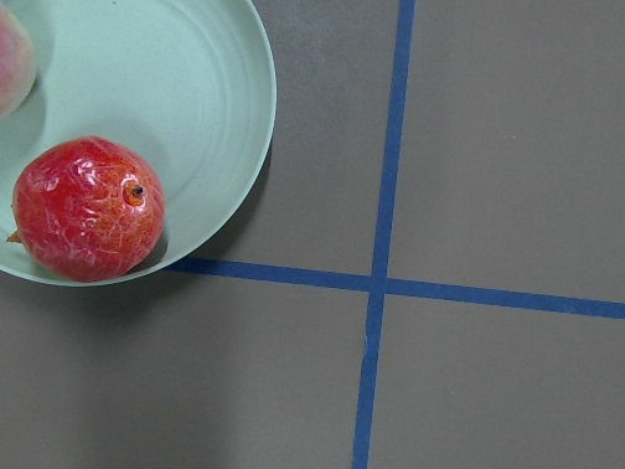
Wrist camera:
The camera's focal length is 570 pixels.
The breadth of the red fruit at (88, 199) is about 0.08 metres.
